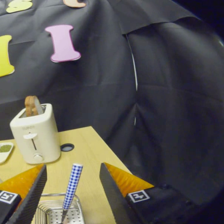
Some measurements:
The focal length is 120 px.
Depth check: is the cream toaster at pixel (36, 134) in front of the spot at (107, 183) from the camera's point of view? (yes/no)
No
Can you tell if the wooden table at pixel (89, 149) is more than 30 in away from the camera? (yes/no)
No
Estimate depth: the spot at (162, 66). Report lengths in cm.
54.2 cm
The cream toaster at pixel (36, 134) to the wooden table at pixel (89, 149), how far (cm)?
20.2 cm
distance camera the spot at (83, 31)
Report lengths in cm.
53.8 cm
